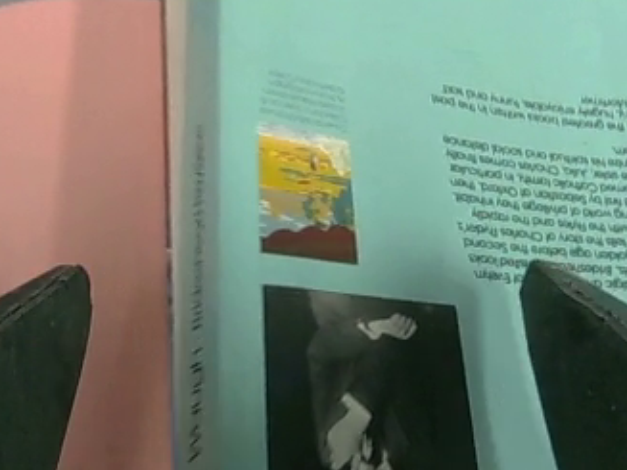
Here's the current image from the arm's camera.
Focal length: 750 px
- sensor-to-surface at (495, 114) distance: 0.183 m
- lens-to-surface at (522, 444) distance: 0.151 m
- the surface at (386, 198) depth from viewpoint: 0.162 m
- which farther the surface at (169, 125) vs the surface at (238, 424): the surface at (169, 125)
